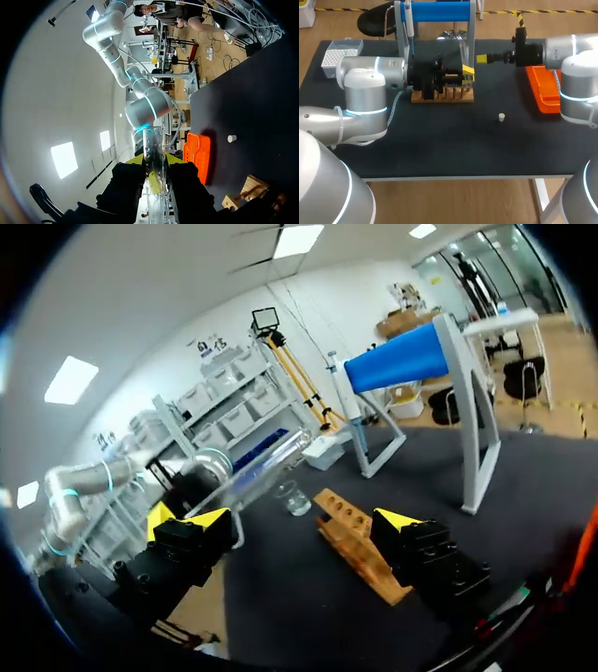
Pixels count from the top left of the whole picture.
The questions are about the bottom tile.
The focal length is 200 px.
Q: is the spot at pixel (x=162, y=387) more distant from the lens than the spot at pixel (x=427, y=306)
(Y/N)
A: N
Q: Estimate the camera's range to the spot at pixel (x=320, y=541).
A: 0.38 m
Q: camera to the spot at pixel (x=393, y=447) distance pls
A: 0.49 m
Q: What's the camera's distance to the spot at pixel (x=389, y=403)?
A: 2.27 m
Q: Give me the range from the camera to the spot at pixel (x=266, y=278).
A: 2.08 m
